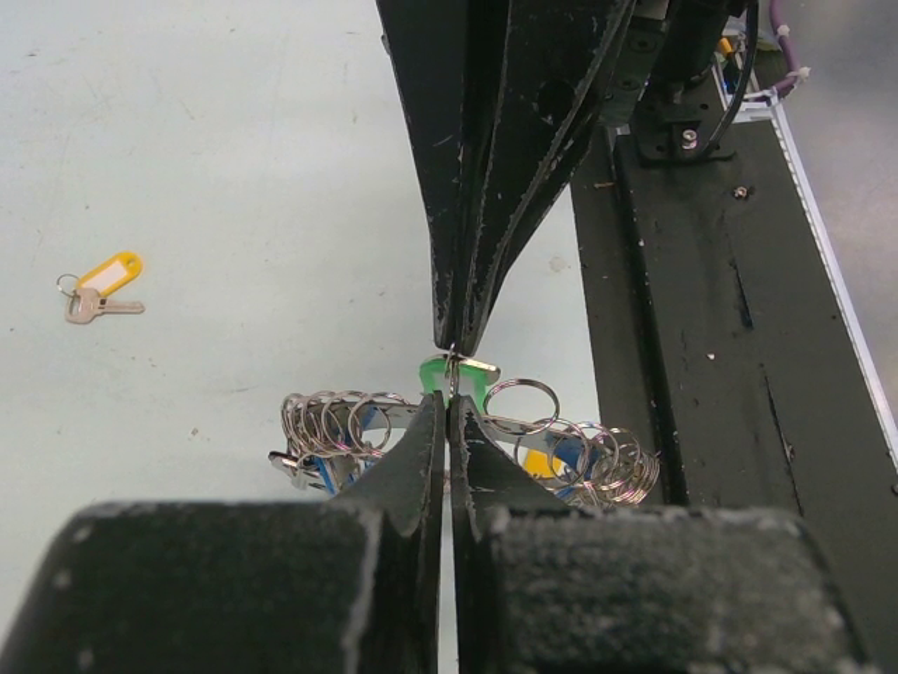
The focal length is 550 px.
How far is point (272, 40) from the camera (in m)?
0.486
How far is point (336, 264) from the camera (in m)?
0.384
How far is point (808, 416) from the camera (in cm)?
32.3
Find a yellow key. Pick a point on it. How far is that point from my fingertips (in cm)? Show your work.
Where the fingertips would meet: at (447, 406), depth ≈ 14.9 cm
Yellow key: at (122, 267), depth ≈ 38.8 cm
Ahead = object depth - fingertip depth = 38.8 - 14.9 = 23.9 cm
Right of the fingertips ≈ -23.5 cm
Down from the fingertips ≈ -7.0 cm
Straight-line distance = √(ahead² + right² + down²) = √(23.9² + (-23.5)² + (-7.0)²) = 34.2 cm
